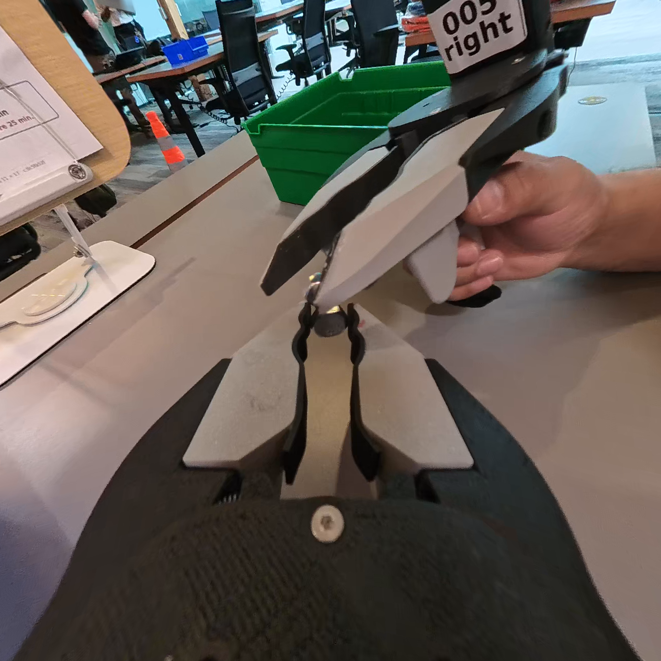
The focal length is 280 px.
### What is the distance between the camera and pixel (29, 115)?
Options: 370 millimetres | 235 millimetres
235 millimetres

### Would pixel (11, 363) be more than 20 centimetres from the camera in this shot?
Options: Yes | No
Yes

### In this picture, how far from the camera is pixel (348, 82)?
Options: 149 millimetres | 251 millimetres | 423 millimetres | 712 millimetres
423 millimetres

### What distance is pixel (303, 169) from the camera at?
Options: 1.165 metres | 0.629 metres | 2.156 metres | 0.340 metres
0.340 metres

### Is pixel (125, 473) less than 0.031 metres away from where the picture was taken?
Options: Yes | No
No

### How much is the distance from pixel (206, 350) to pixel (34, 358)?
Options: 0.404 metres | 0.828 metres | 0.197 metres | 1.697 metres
0.197 metres

